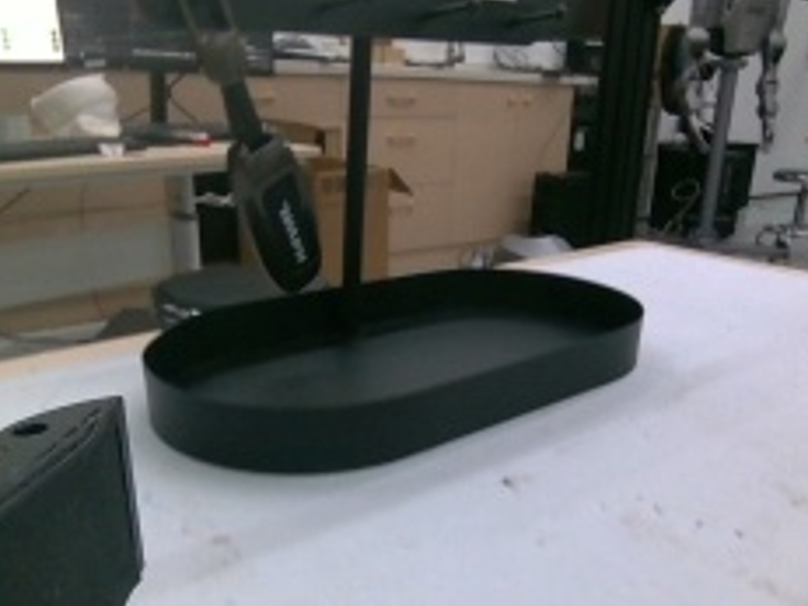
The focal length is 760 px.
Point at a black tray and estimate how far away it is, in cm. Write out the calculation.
Position in the image: (334, 380)
Opposite edges: (153, 410), (636, 329)
Size in pixels = sqrt((636 - 153)**2 + (410 - 329)**2) = 490 px
Real size ~ 25.0 cm
Depth = focal length * real size / size in pixels = 760 * 25.0 / 490 = 38.8 cm
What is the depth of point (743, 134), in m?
3.996
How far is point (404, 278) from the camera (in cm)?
49.6
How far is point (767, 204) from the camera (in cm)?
407.3
